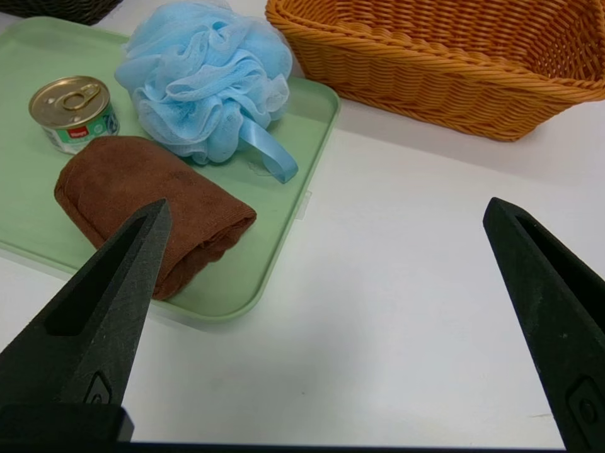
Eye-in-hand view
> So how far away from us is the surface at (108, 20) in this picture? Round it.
47 centimetres
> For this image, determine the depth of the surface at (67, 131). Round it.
33 centimetres
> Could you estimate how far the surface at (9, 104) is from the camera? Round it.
38 centimetres
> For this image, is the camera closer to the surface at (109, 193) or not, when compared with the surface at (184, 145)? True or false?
true
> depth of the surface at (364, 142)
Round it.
38 centimetres
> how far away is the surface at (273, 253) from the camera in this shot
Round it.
31 centimetres
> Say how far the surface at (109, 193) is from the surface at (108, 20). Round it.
32 centimetres
